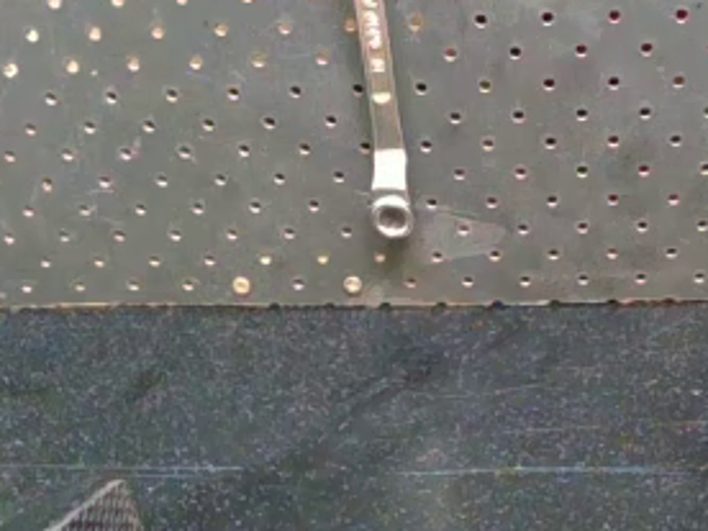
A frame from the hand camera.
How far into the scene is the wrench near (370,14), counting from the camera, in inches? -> About 12.3 in
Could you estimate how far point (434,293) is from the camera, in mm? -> About 382 mm
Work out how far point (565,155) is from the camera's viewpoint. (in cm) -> About 33.5 cm
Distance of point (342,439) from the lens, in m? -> About 0.325 m
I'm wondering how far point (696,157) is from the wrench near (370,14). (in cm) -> About 14.3 cm
